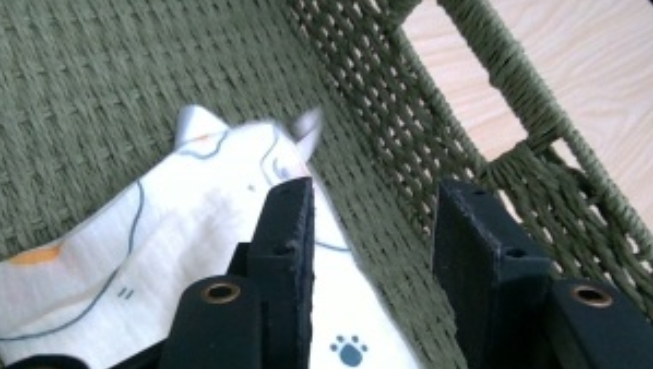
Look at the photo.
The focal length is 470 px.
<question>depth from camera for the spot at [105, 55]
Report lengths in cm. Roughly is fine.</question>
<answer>24 cm</answer>
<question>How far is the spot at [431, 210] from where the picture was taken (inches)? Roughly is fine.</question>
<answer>10 in</answer>
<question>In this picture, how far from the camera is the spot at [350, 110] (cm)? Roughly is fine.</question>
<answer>29 cm</answer>
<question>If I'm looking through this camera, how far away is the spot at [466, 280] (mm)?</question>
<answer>85 mm</answer>
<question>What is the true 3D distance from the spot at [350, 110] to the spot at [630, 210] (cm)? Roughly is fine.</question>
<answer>16 cm</answer>
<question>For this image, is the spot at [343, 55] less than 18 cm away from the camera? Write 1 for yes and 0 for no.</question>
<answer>0</answer>
